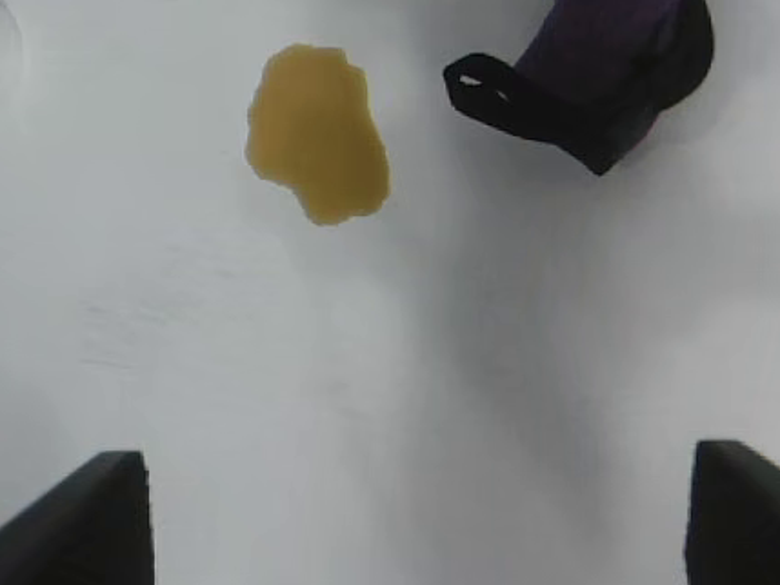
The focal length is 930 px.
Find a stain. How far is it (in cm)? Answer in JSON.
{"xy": [313, 140], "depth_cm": 35.4}
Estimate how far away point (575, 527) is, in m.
0.315
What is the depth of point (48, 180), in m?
0.443
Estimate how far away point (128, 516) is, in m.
0.111
